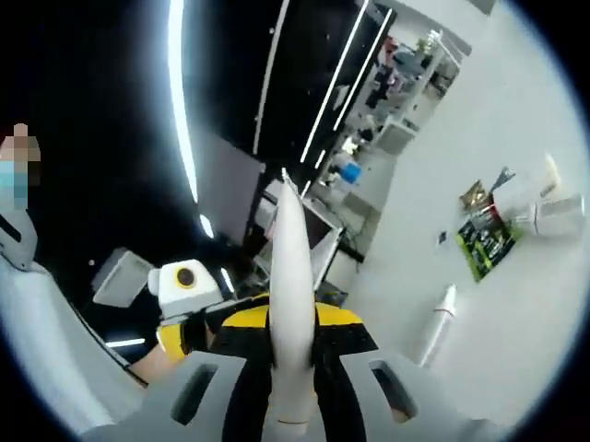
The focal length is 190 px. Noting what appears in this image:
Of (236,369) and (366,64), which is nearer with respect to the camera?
(236,369)

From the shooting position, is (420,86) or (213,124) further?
(213,124)

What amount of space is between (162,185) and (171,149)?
0.53 metres

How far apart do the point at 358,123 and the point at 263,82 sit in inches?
128.71

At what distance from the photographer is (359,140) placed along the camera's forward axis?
187.18 inches

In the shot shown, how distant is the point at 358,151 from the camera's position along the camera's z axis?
4843mm

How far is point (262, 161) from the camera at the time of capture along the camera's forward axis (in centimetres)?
55.1

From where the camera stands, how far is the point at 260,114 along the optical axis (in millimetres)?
2935

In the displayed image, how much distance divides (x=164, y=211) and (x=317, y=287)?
2.81 m

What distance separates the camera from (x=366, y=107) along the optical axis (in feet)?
14.18

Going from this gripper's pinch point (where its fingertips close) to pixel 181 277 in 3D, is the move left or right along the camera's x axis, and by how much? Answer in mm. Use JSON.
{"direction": "left", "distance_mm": 139}

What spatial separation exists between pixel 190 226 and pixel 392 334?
135.99 inches

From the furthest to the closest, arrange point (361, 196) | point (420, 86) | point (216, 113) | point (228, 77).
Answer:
point (361, 196) → point (216, 113) → point (228, 77) → point (420, 86)

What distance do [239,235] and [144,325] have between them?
139.19 inches

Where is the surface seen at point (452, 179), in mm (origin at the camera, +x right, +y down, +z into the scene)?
(389, -104, 349)

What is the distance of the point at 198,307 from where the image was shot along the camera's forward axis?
19.4cm

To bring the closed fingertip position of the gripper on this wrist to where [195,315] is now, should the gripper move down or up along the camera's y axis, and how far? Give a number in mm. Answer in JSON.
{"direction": "down", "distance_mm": 50}

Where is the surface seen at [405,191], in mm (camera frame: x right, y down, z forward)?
(434, -118, 655)

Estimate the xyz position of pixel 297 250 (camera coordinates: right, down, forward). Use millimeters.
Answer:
(3, 15, 105)

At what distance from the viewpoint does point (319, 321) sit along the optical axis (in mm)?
90

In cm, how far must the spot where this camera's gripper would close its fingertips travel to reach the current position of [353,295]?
48.5

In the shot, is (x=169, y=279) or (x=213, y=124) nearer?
(x=169, y=279)

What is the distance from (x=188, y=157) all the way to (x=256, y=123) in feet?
4.98

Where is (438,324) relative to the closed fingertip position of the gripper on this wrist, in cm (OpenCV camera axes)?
(16.9, 7.2, 3.7)

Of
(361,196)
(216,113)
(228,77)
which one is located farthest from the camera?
(361,196)

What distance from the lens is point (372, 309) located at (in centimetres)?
38.9

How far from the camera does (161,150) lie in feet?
6.23
